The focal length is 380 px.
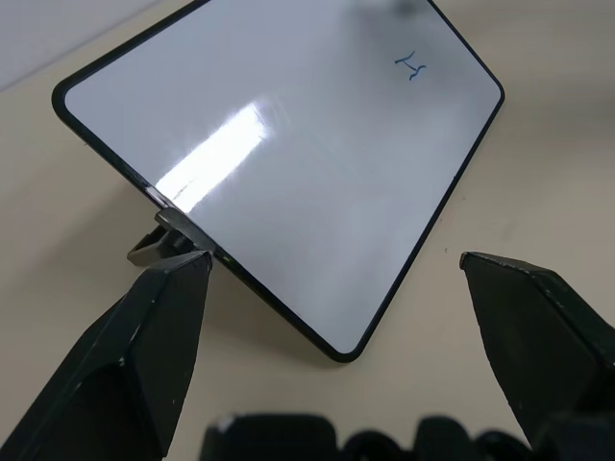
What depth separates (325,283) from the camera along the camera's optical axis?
0.205 m

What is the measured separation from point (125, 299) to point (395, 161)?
0.211m

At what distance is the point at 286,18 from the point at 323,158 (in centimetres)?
9.3

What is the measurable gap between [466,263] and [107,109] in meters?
0.165

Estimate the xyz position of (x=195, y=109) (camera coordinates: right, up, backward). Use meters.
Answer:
(-0.058, 0.063, -0.194)

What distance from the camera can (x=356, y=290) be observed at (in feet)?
0.699

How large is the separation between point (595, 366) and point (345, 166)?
0.183 m

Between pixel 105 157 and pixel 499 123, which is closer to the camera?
pixel 105 157

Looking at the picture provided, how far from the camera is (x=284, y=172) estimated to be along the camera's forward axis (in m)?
0.211

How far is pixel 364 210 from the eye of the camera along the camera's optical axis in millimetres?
229

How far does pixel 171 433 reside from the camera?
2.82 inches

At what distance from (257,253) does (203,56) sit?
0.360 ft

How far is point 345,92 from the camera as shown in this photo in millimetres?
243

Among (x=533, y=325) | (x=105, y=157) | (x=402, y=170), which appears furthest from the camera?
(x=402, y=170)

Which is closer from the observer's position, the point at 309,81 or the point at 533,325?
the point at 533,325

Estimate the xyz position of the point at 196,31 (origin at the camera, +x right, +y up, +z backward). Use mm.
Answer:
(-60, 109, -202)

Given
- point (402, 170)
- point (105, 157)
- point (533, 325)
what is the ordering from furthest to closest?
point (402, 170) → point (105, 157) → point (533, 325)

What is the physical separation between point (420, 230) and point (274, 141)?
0.110 meters

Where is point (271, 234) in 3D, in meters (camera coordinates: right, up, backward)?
(-0.019, -0.001, -0.198)

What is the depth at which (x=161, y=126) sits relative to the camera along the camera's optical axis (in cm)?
18.3

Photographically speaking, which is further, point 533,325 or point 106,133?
point 106,133

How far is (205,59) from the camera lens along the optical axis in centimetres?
20.2

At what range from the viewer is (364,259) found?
221 mm
